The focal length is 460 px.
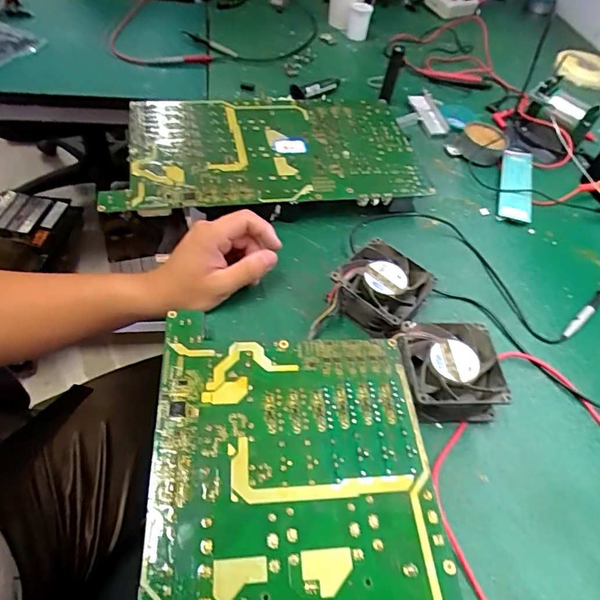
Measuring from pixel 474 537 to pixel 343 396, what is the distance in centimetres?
14.3

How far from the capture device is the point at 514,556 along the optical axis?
0.341 m

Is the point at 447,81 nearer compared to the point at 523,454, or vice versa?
the point at 523,454

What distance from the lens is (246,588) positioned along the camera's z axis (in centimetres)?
27.7

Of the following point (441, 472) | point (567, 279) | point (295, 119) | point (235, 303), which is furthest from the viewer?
point (295, 119)

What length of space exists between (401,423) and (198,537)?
0.166 m

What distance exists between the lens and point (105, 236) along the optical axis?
1.200m

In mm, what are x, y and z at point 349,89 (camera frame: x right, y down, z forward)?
(79, -340, 739)

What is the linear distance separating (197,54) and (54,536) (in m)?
0.686

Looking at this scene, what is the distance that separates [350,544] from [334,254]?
0.294 meters

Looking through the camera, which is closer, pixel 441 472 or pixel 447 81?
pixel 441 472

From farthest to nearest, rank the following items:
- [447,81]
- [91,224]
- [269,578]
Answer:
1. [91,224]
2. [447,81]
3. [269,578]

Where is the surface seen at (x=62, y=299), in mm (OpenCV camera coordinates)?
(-222, -1, 429)

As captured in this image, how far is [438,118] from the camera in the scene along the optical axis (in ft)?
2.269

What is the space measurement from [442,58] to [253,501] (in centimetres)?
82.9

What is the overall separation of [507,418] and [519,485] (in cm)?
5.8

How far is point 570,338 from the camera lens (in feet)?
1.547

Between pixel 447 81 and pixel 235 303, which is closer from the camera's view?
pixel 235 303

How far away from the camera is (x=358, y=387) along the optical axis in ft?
1.211

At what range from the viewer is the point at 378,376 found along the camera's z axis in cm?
37.9

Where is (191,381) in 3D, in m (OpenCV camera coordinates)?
(-0.084, 0.063, 0.354)

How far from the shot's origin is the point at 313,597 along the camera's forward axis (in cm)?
27.9

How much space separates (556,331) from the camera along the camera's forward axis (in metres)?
0.476
